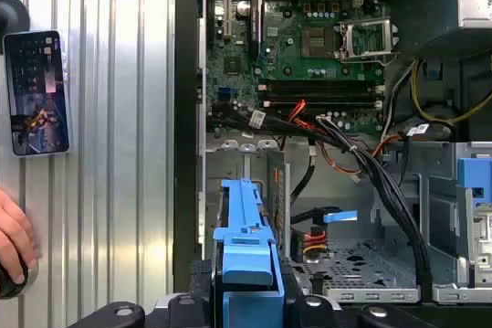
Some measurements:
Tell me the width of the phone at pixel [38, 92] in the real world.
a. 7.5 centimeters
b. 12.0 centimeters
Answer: a
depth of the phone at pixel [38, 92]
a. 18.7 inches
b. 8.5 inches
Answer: a
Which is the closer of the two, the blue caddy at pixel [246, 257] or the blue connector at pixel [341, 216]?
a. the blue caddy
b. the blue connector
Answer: a
